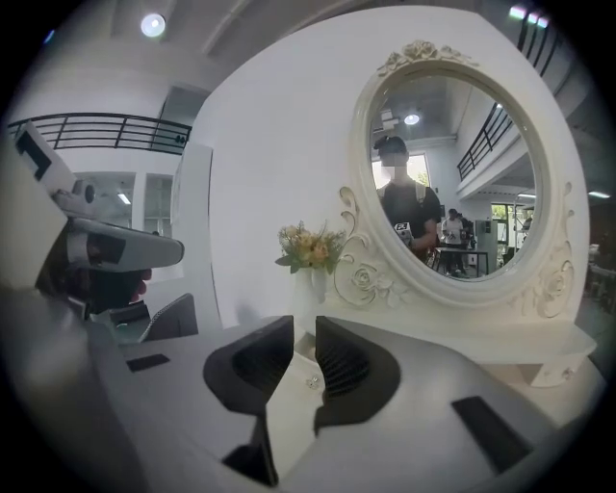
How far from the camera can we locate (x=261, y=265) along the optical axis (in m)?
0.640

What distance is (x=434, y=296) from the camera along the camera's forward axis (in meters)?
0.238

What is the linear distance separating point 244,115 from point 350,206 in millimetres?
946

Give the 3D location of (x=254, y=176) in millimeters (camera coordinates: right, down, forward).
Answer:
(-253, -314, 626)

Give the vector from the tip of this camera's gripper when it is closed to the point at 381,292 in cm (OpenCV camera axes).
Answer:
(18.1, 6.3, 20.9)

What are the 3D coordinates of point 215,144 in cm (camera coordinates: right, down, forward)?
(-81.4, -86.1, 99.6)

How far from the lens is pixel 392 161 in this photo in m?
0.290

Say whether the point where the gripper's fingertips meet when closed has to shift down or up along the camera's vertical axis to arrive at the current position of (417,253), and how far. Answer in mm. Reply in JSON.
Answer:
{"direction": "up", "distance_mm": 31}

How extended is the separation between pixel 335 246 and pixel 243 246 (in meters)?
0.542

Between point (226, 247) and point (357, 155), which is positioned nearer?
point (357, 155)

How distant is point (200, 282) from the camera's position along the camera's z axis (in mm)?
1028

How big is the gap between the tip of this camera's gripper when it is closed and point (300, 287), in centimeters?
30.9

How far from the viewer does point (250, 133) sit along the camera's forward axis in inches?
25.45

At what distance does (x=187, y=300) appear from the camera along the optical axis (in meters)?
0.518

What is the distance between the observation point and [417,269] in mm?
259

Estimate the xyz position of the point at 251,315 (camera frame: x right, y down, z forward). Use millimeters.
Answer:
(-325, 411, 752)

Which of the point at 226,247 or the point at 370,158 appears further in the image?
the point at 226,247

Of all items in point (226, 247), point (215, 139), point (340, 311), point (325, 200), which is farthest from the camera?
point (215, 139)

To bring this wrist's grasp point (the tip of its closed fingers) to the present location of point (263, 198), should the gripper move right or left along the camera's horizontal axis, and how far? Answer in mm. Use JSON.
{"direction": "left", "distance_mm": 186}

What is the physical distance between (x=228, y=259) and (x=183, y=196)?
0.659m

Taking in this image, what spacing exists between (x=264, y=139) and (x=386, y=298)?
77.5cm

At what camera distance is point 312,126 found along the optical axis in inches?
16.39

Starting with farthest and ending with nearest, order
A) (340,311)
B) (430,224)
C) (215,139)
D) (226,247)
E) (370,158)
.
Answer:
1. (215,139)
2. (226,247)
3. (340,311)
4. (370,158)
5. (430,224)

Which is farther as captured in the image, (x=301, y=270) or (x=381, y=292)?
(x=301, y=270)

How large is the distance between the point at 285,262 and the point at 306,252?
59mm

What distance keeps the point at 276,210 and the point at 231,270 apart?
55.7cm

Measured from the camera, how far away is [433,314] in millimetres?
244
